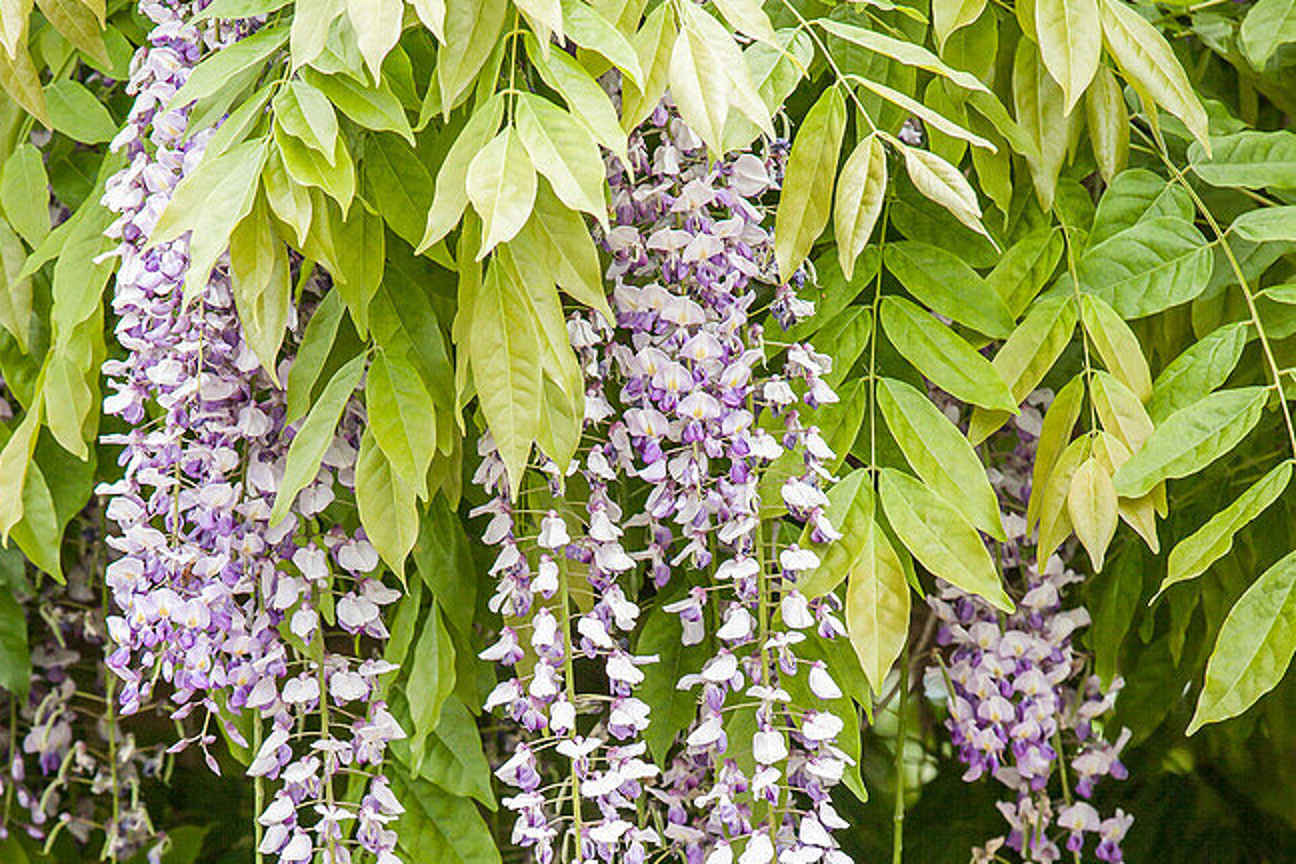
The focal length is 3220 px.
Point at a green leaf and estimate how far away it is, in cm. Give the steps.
Pixel: (507, 365)
Opposite edges: (501, 257), (515, 491)
Size in the image = sqrt((515 - 501)^2 + (491 - 257)^2) = 234 px
Actual size ≈ 8.8 cm
Distance = focal length * actual size / size in the image = 3220 * 8.8 / 234 = 121.1 cm
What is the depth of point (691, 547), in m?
1.365
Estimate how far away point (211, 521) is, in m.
1.330
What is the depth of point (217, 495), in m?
1.325
